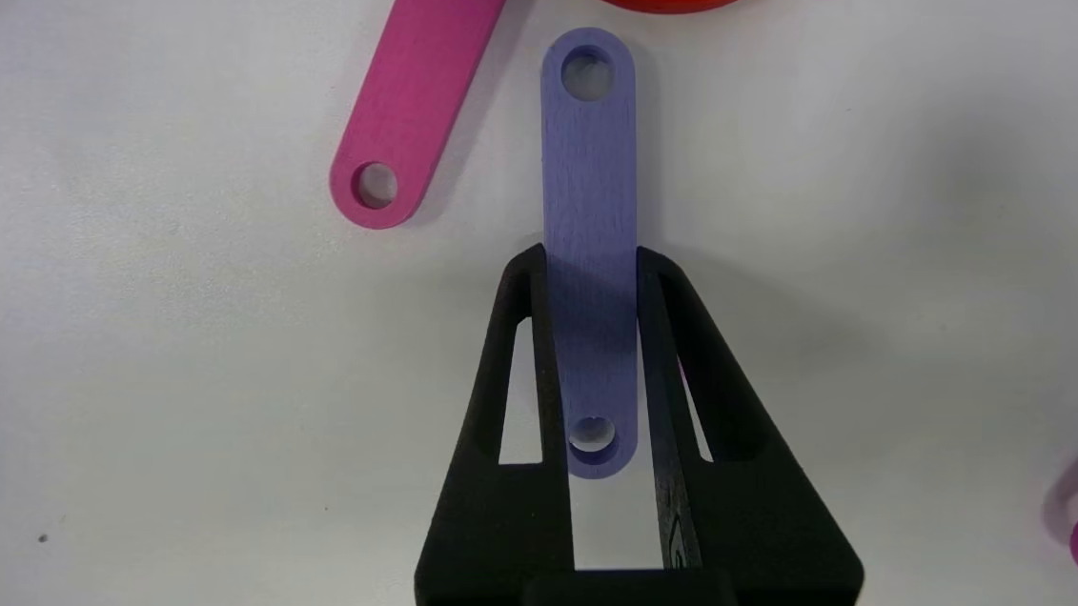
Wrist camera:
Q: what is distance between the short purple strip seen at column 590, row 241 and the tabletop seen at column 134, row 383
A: roughly 102mm
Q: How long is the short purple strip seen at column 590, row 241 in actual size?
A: roughly 86mm
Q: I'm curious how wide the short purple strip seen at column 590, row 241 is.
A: roughly 16mm
